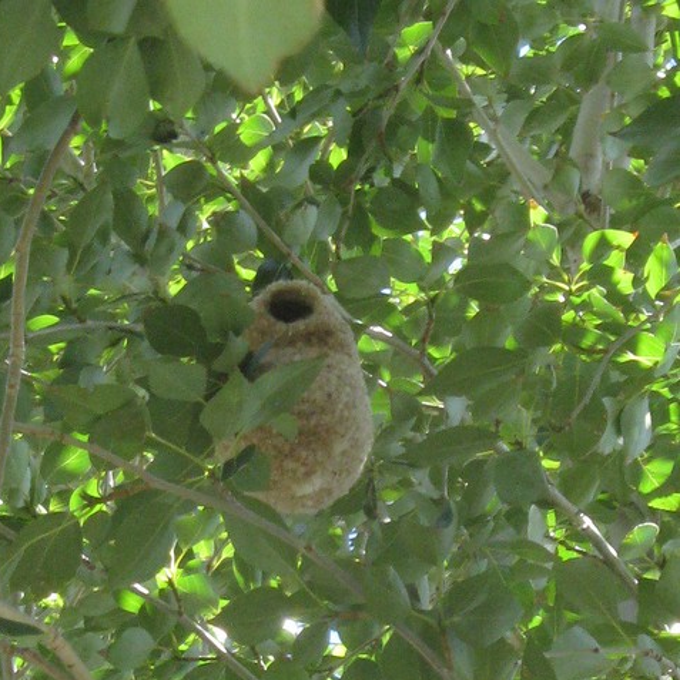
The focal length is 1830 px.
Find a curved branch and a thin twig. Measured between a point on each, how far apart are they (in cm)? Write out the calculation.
Curved branch: at (16, 379), depth ≈ 116.5 cm
Thin twig: at (302, 265), depth ≈ 151.9 cm
Offset across the image ≈ 21.0 cm
Depth offset = 151.9 − 116.5 = 35.4 cm
Straight-line distance = √(offset across the image² + depth offset²) = √(21.0² + 35.4²) = 41.2 cm
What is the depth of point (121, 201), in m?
1.46
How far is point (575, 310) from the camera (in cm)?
160.8
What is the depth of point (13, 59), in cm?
112.1
